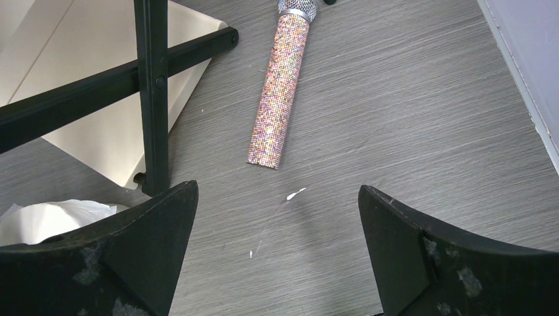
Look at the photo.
Tell me if the cream board at pixel (91, 42) is on the right or left side of the gripper as shown in the photo. Answer: Left.
Where the black shelf leg at pixel (156, 144) currently is, that's where the thin speckled tube at pixel (282, 76) should go; what's the move in the camera's left/right, up/down and forward/back directions? Use centimeters. Answer: 13.4 cm to the left, 8.2 cm down, 3.2 cm back.
Does a forward translation of 15 cm carry the gripper's fingertips past the point level with the cream board at pixel (91, 42)? Answer: No.
